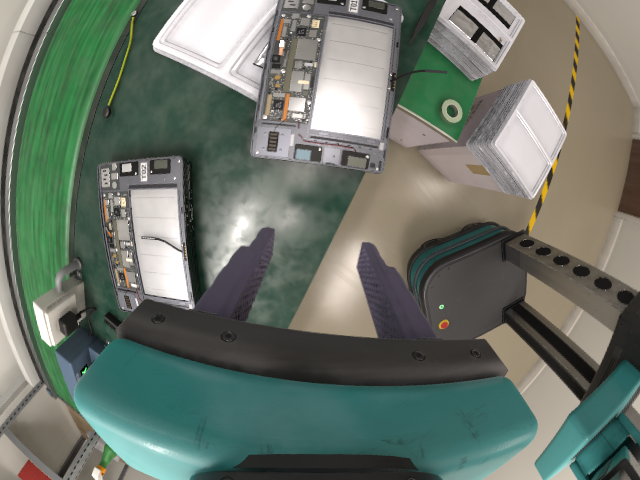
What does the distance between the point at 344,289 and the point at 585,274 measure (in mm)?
1004

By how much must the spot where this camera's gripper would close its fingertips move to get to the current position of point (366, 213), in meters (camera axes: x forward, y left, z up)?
(0.876, -0.203, 0.121)

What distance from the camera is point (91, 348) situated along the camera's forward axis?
352mm

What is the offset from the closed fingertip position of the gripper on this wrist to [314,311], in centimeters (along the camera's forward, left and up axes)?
(101.1, 2.4, -34.4)

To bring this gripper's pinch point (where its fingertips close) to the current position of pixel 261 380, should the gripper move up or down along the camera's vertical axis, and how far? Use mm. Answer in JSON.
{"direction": "down", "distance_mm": 27}

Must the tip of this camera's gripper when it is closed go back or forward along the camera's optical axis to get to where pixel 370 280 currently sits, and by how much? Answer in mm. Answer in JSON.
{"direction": "back", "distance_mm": 46}

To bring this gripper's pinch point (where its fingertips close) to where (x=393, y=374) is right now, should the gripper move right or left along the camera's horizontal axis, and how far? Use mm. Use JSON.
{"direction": "right", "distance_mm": 23}

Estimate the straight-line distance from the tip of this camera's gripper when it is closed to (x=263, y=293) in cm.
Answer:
17.8

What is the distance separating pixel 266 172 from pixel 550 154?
0.793m

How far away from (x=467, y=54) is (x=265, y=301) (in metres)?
0.739

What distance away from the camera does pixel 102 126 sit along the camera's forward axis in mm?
270

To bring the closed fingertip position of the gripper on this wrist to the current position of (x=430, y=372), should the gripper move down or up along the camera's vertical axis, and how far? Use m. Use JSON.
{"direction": "down", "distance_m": 0.032}

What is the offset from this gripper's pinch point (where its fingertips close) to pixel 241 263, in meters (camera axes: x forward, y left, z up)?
(-0.074, 0.040, -0.006)

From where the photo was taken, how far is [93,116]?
10.33 inches

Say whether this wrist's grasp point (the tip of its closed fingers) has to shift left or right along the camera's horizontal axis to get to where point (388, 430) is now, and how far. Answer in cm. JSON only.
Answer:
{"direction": "right", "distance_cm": 1.8}

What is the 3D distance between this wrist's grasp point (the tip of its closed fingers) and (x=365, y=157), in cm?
13.9

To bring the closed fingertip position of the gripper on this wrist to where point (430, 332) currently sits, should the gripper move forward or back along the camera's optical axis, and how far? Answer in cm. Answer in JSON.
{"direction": "back", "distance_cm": 10.8}

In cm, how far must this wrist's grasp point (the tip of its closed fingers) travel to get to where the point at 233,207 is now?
16.1

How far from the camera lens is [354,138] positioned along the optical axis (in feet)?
0.911

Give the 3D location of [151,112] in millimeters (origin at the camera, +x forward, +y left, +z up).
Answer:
(272, 236, 179)
